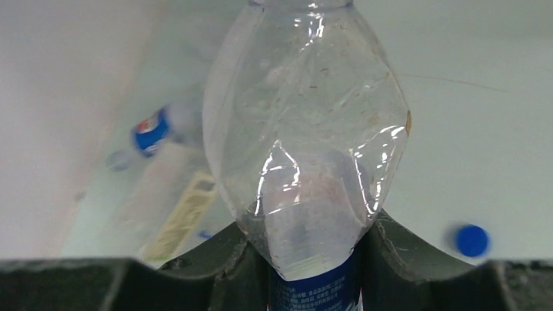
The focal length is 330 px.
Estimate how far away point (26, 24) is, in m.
0.48
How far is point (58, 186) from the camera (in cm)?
56.8
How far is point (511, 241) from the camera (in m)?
0.30
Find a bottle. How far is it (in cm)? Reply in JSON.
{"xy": [173, 123], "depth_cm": 45.2}
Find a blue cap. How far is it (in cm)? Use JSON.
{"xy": [471, 238], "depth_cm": 30.7}
